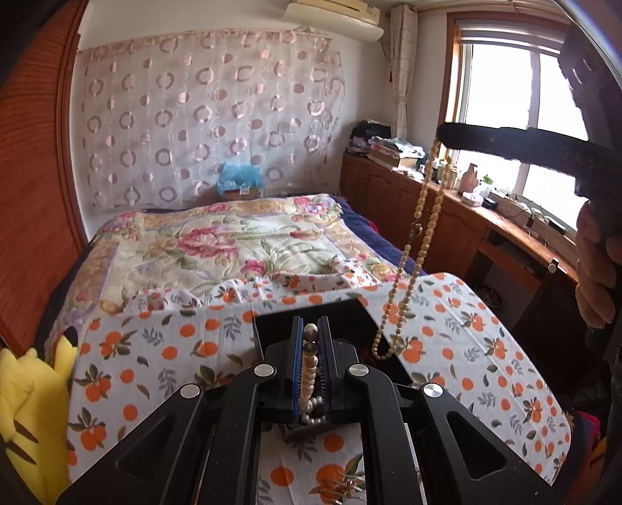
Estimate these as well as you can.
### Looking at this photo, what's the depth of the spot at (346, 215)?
about 137 cm

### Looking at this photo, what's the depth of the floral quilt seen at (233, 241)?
about 101 cm

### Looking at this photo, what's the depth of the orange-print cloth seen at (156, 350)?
about 24 cm

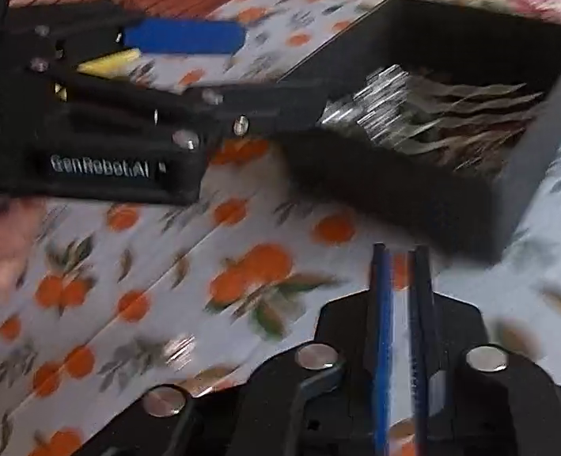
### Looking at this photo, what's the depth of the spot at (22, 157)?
about 12 cm

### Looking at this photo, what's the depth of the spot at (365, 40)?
about 27 cm

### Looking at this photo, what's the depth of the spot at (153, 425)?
about 7 cm

